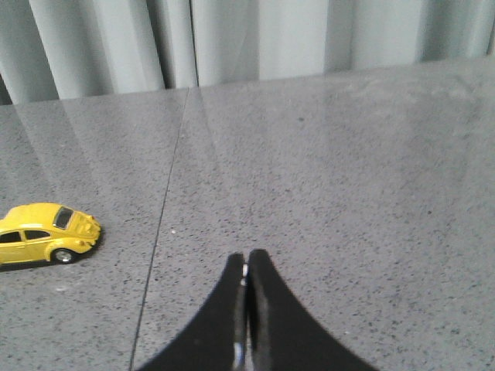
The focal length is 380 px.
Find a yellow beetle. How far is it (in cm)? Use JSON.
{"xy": [50, 232], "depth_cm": 30.7}
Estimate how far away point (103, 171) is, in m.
0.45
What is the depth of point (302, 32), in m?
0.65
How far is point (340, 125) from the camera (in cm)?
48.9
